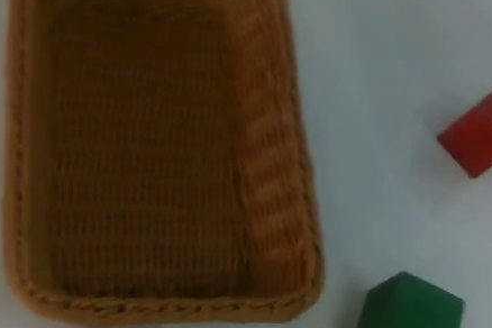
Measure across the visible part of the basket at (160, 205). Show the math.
True size ≈ 19.4 cm
Edges: (7, 147), (306, 147)
Size in pixels = 306 − 7 = 299 px
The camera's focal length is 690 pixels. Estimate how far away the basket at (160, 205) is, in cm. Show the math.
Distance = focal length × true size ÷ size in pixels = 690 × 19.4 ÷ 299 = 44.8 cm
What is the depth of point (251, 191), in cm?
49.2
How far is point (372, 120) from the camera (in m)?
0.577
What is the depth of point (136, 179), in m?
0.481
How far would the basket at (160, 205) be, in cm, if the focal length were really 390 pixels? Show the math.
Distance = focal length × true size ÷ size in pixels = 390 × 19.4 ÷ 299 = 25.3 cm
